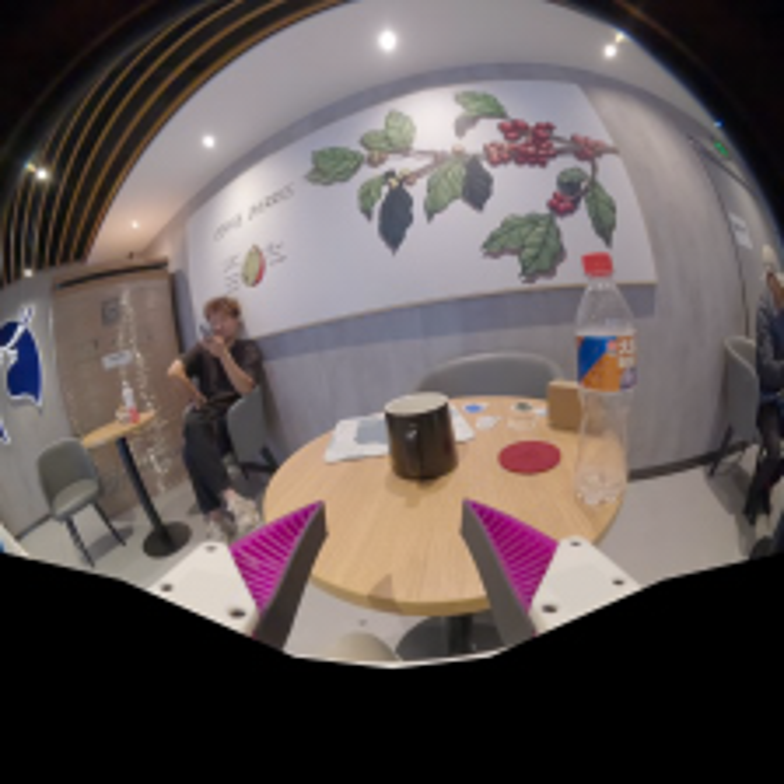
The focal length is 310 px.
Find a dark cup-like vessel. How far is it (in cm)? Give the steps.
Pixel: (418, 439)
Endpoints: (391, 440), (453, 432)
Size in pixels = √((453 - 391)² + (440 - 432)²) = 63 px
Physical size ≈ 8.5 cm
Distance = focal length × physical size / size in pixels = 310 × 8.5 / 63 = 41.8 cm
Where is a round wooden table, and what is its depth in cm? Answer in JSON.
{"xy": [351, 533], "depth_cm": 31.8}
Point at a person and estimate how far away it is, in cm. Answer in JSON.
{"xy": [225, 379], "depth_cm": 179.1}
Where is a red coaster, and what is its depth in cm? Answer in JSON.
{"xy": [530, 456], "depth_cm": 40.2}
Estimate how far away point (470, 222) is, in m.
1.190
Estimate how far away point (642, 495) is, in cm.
123.7
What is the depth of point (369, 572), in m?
0.254
